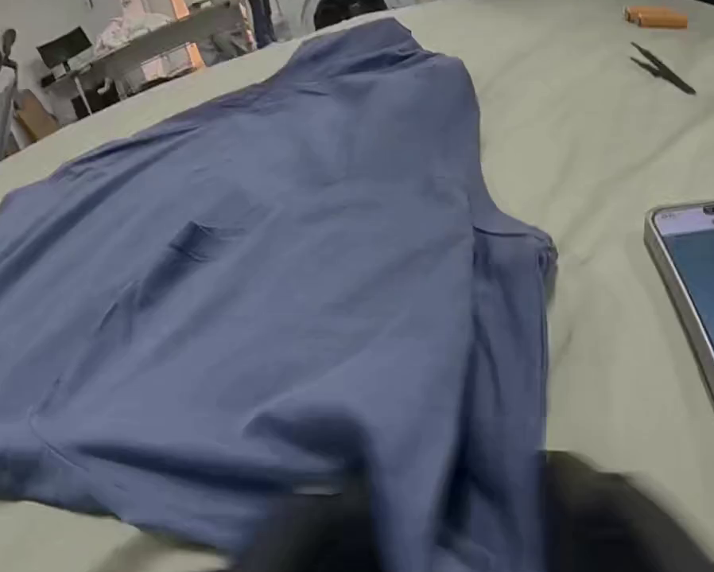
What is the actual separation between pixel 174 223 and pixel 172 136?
8.97 inches

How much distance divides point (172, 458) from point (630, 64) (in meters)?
0.439

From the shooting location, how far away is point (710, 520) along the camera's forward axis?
8.1 cm

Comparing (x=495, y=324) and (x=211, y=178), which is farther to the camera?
(x=211, y=178)

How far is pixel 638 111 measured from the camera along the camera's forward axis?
245mm

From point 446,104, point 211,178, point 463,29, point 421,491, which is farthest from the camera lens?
point 463,29

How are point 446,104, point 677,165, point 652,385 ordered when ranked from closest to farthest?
point 652,385
point 677,165
point 446,104

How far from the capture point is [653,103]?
249 millimetres

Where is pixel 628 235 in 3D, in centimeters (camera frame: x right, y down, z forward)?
(11.3, -2.1, 16.5)

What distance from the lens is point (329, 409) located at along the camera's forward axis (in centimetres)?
11.2

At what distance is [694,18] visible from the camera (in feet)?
1.494

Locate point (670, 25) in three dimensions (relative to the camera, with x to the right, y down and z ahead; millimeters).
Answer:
(399, -356, 431)

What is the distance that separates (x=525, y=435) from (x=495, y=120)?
0.798 feet

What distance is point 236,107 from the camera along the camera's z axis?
0.462m

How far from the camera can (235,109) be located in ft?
1.511

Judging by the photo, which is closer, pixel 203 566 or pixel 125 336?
pixel 203 566

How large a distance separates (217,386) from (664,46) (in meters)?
0.499

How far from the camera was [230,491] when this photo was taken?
12.9 centimetres

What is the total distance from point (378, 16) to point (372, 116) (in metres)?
0.773

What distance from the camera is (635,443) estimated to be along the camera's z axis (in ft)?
0.348

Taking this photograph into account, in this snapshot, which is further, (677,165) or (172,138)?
(172,138)

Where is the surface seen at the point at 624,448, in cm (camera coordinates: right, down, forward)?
(7.3, 4.8, 10.7)

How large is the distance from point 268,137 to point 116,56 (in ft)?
7.236
